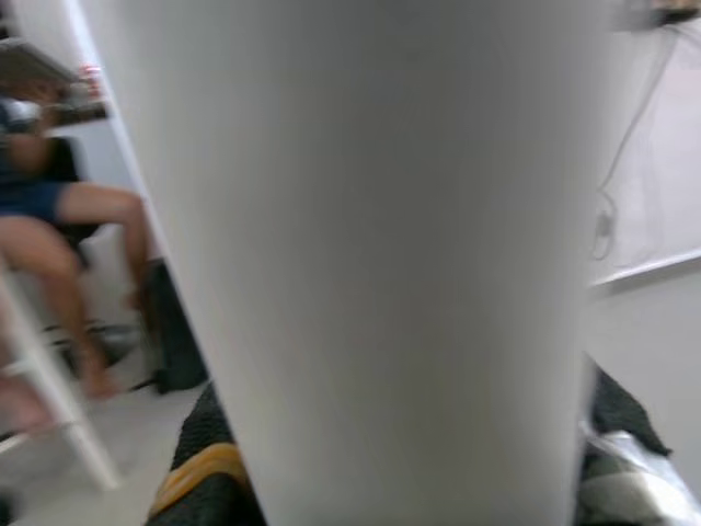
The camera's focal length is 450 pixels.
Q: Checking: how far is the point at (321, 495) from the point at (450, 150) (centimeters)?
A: 5.7 centimeters.
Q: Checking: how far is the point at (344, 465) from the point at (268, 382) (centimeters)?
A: 1.8 centimeters.
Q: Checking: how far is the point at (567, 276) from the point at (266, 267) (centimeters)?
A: 4.3 centimeters.
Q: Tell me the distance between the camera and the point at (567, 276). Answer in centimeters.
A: 6.3 centimeters.
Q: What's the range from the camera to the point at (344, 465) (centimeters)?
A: 6.7 centimeters.
